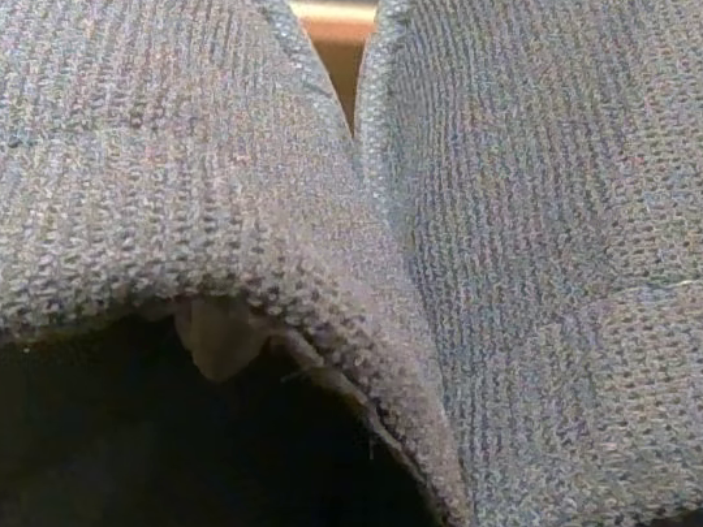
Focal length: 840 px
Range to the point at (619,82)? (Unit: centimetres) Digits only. 11.1
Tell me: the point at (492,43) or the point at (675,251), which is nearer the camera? point at (675,251)
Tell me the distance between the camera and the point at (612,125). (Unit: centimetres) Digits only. 10.8
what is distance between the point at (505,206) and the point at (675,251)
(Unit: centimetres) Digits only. 2.3
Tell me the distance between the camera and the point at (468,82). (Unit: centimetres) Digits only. 12.3
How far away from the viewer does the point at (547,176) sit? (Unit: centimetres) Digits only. 10.8
